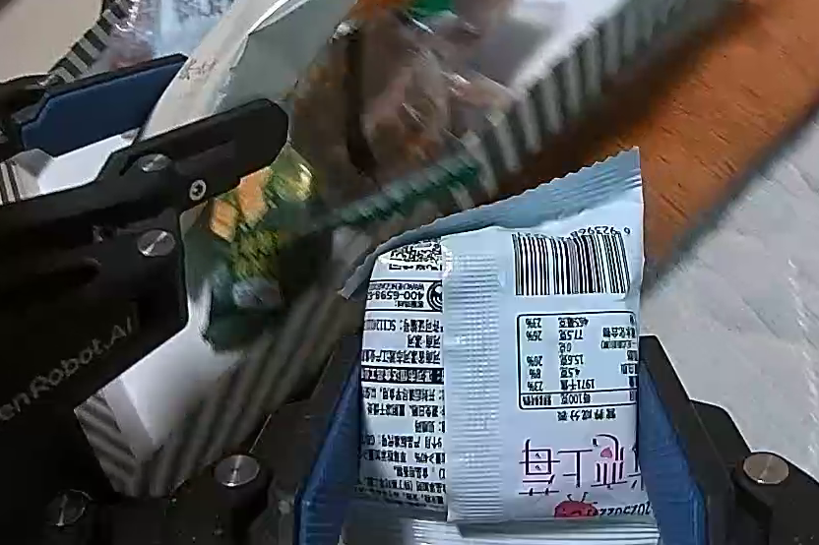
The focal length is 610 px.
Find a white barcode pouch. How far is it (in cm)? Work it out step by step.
Pixel: (502, 324)
Endpoints: (361, 369), (636, 357)
Apparent size = √((636 − 361)² + (369 − 357)²) = 275 px
Real size ≈ 5.0 cm
Depth = focal length × real size ÷ apparent size = 610 × 5.0 ÷ 275 = 11.1 cm
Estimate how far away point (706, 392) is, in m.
0.20
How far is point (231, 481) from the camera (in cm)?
7.2
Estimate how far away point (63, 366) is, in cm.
7.5
